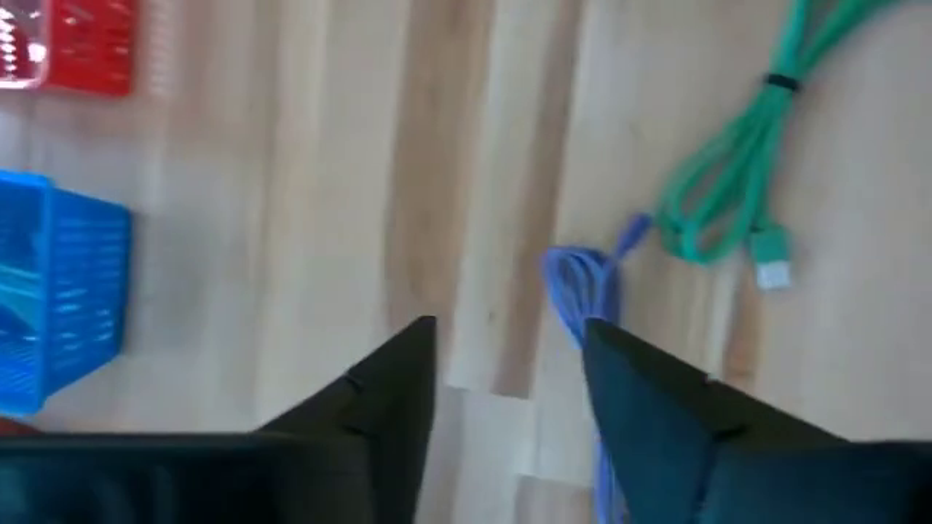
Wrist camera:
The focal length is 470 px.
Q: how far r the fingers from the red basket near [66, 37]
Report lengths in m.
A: 0.261 metres
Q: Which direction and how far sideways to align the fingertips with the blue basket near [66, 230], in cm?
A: Left by 20.6 centimetres
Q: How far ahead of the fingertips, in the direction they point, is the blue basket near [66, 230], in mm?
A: 121 millimetres
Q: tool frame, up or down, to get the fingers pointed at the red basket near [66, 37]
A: Up
